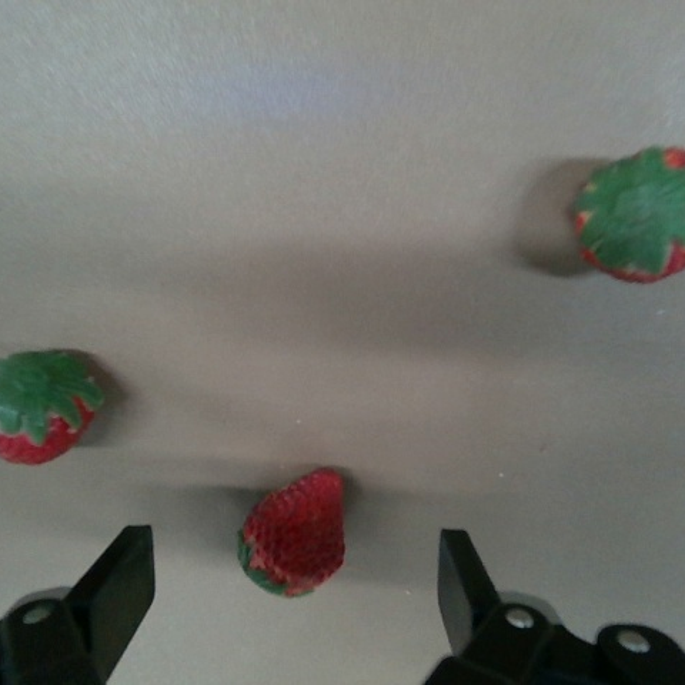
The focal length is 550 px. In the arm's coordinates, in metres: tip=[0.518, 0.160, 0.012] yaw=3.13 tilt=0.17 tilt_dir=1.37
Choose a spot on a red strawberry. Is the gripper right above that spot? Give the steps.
Red strawberry: at (645, 210)
Where the gripper would land: (301, 545)
Error right in the picture ≈ 0.083 m
Error up in the picture ≈ 0.097 m
Picture right, in the arm's axes = (cos(yaw), sin(yaw)) = (cos(3.13), sin(3.13)) = (-1.000, 0.012)
Picture up, in the arm's axes = (-sin(yaw), cos(yaw)) = (-0.012, -1.000)
Move = error right × picture right + error up × picture up = 0.083 × (-1.000, 0.012) + 0.097 × (-0.012, -1.000) = (-0.084, -0.096) m
Goal = tip + move = (0.518, 0.160) + (-0.084, -0.096) = (0.434, 0.064) m
Distance to move = √((-0.084)² + (-0.096)²) = 0.128 m
Lined up (within 0.02 m)? 0.128 ≥ 0.02, so no
